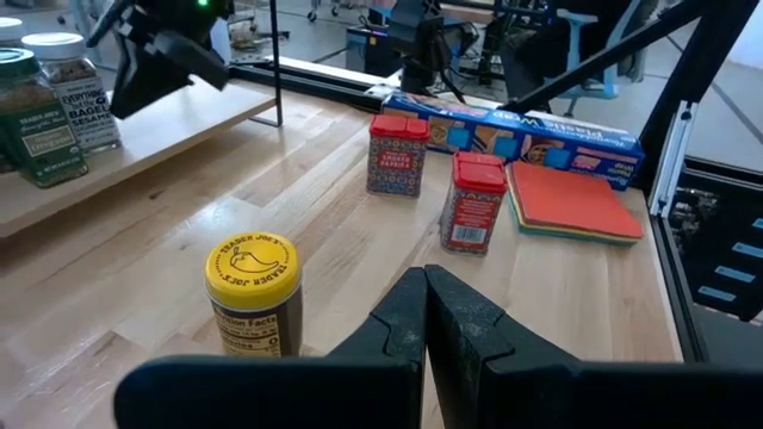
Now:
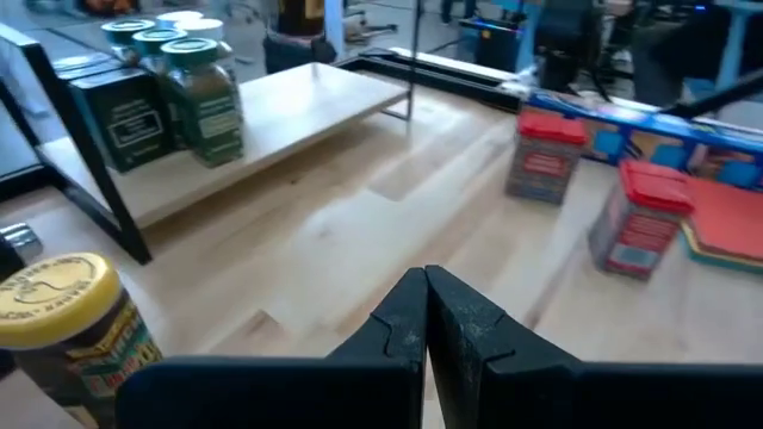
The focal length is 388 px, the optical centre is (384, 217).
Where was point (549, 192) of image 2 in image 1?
[404, 185]
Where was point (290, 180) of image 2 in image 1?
[149, 195]
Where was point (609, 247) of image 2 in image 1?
[450, 229]
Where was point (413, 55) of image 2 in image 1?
[278, 62]
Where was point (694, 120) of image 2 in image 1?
[525, 115]
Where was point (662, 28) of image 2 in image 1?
[522, 35]
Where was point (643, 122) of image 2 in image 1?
[483, 117]
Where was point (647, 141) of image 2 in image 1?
[488, 134]
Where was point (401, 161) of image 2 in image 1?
[270, 167]
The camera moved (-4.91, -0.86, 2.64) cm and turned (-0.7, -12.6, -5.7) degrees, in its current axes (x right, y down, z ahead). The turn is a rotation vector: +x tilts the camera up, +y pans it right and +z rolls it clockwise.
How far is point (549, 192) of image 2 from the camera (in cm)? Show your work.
Same point in image 1: (404, 185)
Lens distortion: small
Without the rotation = (404, 185) rotated by (0.7, 12.6, 5.7) degrees = (495, 186)
Shift in x = 495 - 549 = -54 px
Pixels from centre = 495 - 384 = 111 px
Depth = (focal length · move right - pixels from centre · move ahead) / shift = (388 · (-4.91) - 111 · 2.64) / (-54) = (-1905.08 - 293.04) / (-54) = -2198.12 / (-54) = 40.7 cm
